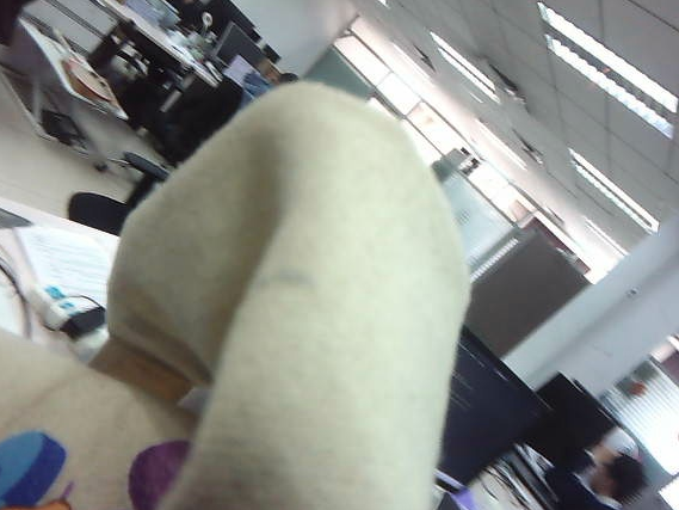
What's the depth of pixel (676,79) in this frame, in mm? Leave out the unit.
2861
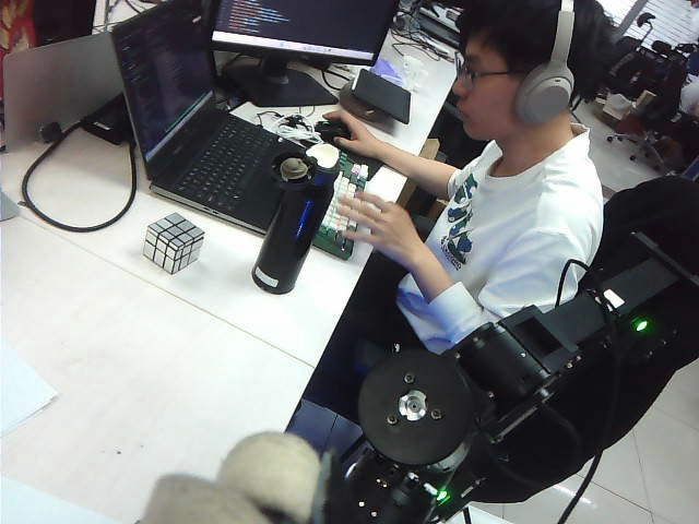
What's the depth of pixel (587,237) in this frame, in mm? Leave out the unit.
779
